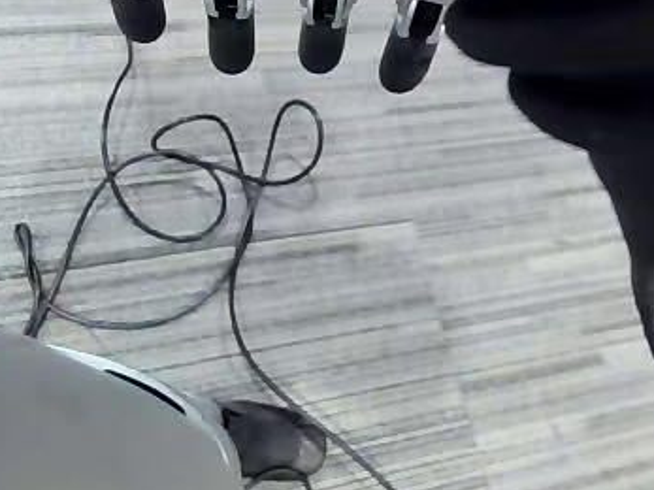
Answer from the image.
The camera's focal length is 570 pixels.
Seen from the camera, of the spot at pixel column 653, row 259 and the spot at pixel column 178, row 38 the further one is the spot at pixel column 178, row 38.
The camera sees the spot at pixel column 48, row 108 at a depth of 620 millimeters.
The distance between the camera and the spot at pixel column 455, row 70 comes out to 739 millimeters.
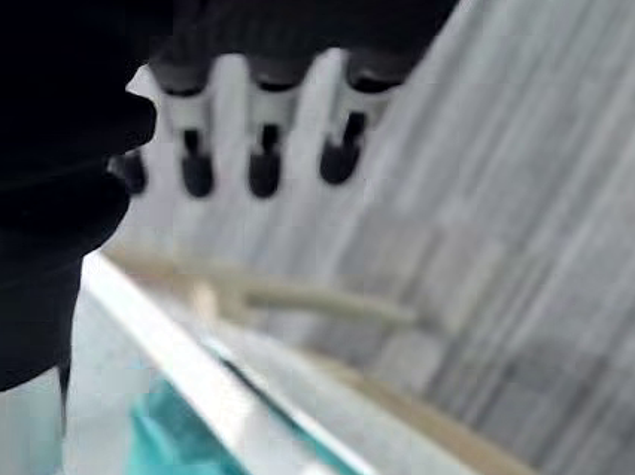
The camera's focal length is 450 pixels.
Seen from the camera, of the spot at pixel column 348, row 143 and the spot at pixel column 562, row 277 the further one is the spot at pixel column 562, row 277.
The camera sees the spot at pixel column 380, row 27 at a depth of 73 millimeters.
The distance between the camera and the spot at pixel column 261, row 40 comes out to 72 millimeters.
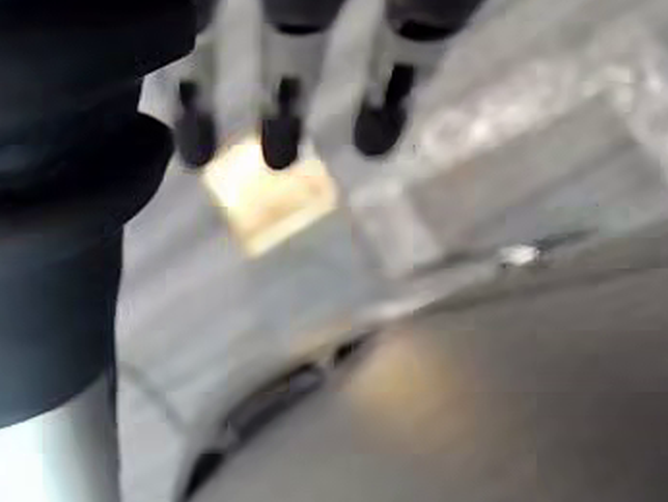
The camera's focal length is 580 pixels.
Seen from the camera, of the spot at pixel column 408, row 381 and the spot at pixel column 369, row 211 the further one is the spot at pixel column 369, row 211.
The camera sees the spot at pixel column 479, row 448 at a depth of 98 millimeters.
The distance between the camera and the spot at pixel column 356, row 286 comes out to 618 millimeters.
